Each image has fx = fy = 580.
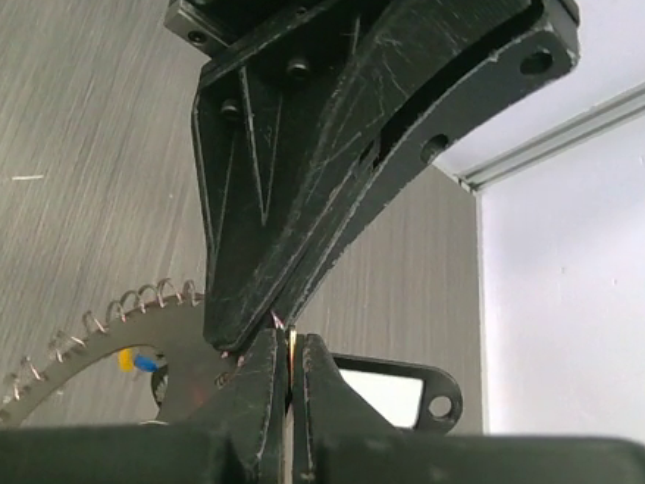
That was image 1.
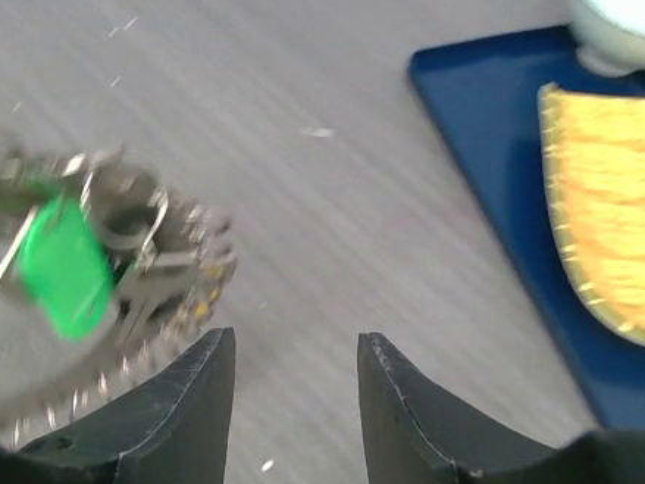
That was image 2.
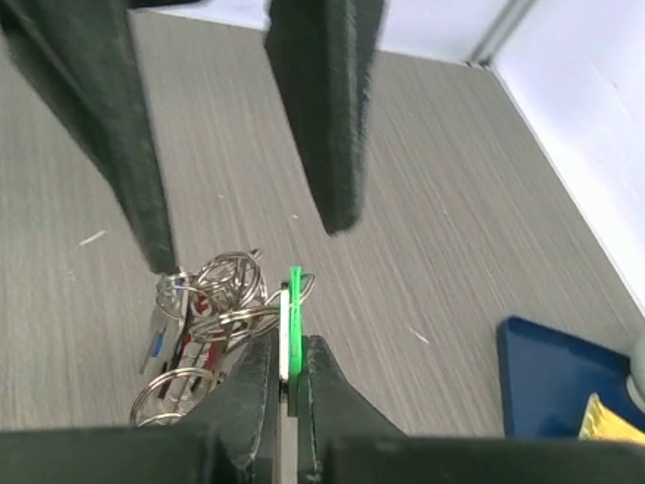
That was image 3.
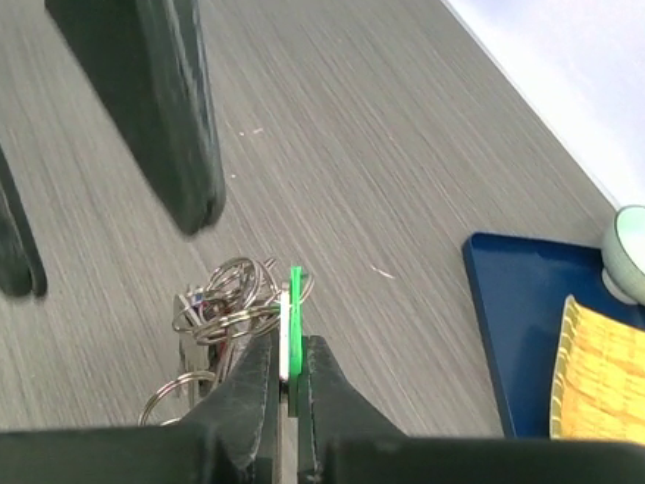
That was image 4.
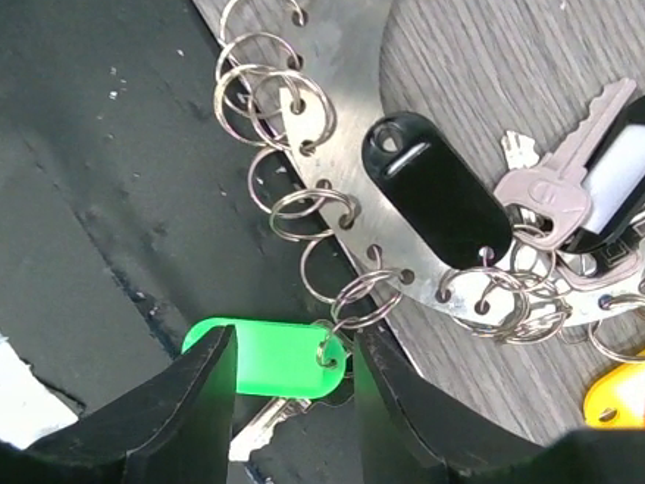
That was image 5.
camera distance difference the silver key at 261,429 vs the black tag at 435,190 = 2.6 centimeters.
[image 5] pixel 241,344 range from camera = 16.5 centimeters.
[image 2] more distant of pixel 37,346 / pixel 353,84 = Pixel 353,84.
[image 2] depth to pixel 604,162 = 41.7 centimeters.
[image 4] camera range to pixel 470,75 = 73.5 centimeters.
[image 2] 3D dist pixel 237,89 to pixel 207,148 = 6.2 centimeters.
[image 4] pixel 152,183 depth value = 11.8 centimeters.
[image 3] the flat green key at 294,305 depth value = 12.7 centimeters.
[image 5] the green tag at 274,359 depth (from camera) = 16.6 centimeters.
